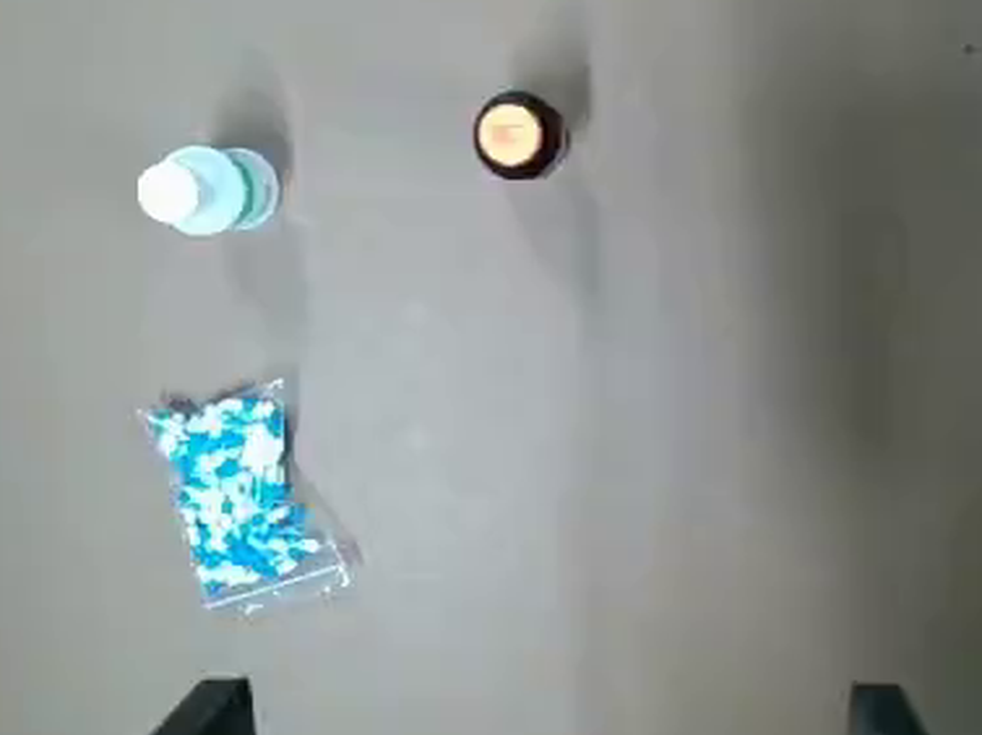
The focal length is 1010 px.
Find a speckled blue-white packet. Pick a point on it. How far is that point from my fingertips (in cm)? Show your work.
Where the fingertips would meet: at (557, 699), depth ≈ 15.6 cm
Speckled blue-white packet: at (261, 551), depth ≈ 62.9 cm
Forward = object depth - fingertip depth = 62.9 - 15.6 = 47.3 cm
Right of the fingertips ≈ -21.0 cm
Down from the fingertips ≈ 6.1 cm
Straight-line distance = sqrt(forward^2 + right^2 + down^2) = sqrt(47.3^2 + (-21.0)^2 + 6.1^2) = 52.1 cm
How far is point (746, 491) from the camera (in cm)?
62.1
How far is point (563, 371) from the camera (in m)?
0.609
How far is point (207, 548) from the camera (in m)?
0.629
